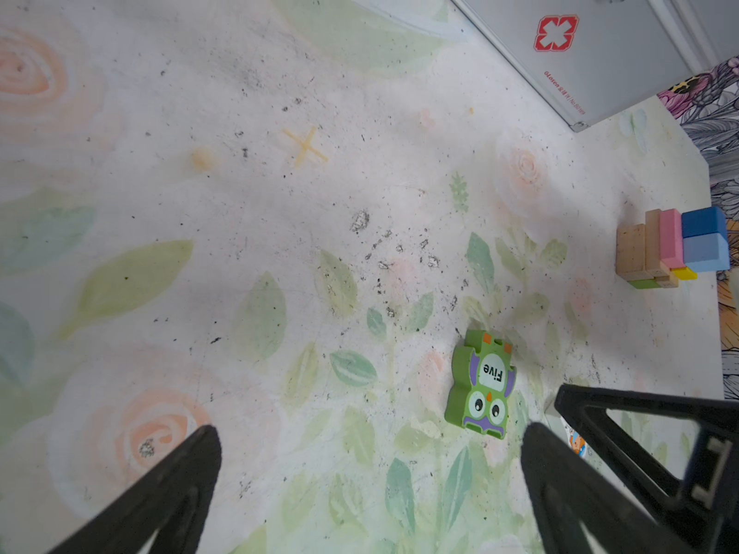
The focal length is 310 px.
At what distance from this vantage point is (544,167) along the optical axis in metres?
0.342

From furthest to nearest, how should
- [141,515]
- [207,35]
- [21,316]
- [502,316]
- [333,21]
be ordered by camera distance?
[502,316], [333,21], [207,35], [21,316], [141,515]

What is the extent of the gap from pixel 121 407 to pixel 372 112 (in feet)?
0.754

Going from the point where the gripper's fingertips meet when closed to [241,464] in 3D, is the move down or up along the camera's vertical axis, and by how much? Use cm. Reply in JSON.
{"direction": "down", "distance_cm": 4.6}

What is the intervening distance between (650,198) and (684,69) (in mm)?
247

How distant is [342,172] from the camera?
0.219m

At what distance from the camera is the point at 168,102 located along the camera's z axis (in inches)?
6.74

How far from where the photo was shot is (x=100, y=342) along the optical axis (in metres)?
0.149

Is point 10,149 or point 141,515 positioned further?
point 10,149

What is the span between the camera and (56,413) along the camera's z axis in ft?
0.459

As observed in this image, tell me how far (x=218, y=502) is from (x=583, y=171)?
472 millimetres

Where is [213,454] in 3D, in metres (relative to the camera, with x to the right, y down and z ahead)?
(-0.046, 0.049, 0.094)

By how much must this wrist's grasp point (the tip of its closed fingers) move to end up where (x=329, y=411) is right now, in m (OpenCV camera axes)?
(-0.026, 0.031, 0.102)

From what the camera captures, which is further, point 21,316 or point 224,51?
point 224,51

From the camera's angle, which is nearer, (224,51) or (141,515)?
(141,515)

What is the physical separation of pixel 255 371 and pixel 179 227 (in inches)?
3.33

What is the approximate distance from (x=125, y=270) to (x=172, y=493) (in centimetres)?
12.1

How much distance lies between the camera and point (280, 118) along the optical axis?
0.201m

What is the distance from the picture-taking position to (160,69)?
0.561 ft

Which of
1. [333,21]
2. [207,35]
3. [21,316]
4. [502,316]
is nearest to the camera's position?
[21,316]

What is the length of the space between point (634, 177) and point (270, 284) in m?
0.550

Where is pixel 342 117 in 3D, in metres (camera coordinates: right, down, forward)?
(-0.019, -0.109, 0.223)

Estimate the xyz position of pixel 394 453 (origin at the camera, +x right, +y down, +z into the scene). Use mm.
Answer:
(17, 113, 218)

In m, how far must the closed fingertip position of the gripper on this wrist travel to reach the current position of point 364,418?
0.120

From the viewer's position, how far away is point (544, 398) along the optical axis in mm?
301

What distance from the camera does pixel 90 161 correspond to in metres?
0.153

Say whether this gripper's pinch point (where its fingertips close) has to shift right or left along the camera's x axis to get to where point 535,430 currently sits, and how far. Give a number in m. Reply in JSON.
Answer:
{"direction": "right", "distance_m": 0.047}
